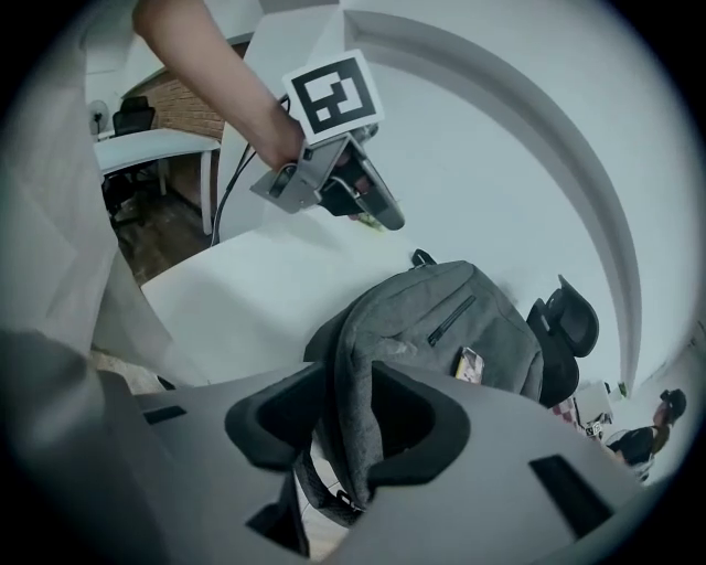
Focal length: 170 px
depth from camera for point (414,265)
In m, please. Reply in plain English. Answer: Relative to the camera, point (414,265) sits at a depth of 0.434 metres.
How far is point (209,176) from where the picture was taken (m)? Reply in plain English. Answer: The distance from the camera to point (209,176) comes out to 0.925 metres.
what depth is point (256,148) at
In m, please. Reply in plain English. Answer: Along the camera's viewing axis, point (256,148) is 0.134 metres out.
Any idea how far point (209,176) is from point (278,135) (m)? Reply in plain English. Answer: The direct distance between point (209,176) and point (278,135) works out to 1.454 metres.
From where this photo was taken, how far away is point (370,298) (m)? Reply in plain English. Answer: Relative to the camera, point (370,298) sits at a depth of 0.165 metres.
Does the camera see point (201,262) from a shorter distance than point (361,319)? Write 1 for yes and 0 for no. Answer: 0
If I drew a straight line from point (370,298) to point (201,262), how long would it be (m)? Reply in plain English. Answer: Point (370,298) and point (201,262) sit about 0.234 metres from each other.
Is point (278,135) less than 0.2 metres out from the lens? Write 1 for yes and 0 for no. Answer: 1
